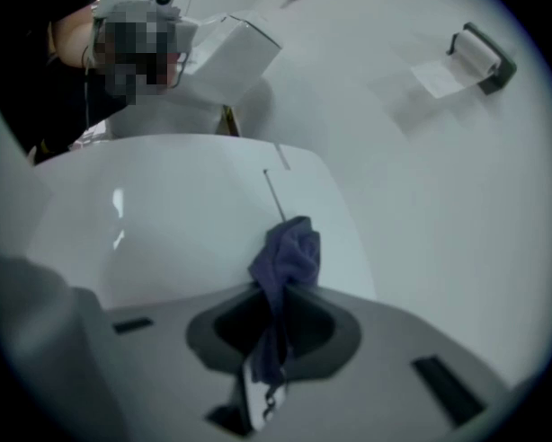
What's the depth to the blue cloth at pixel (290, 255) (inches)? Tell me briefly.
About 4.4 inches.
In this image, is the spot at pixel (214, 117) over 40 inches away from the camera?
No
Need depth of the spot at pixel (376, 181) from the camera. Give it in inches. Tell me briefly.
It's 12.7 inches away.
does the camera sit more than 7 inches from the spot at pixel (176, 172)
No
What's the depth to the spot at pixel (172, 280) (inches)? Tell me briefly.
Maybe 2.9 inches.
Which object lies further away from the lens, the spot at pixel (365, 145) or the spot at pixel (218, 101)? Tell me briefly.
The spot at pixel (218, 101) sits farther back.
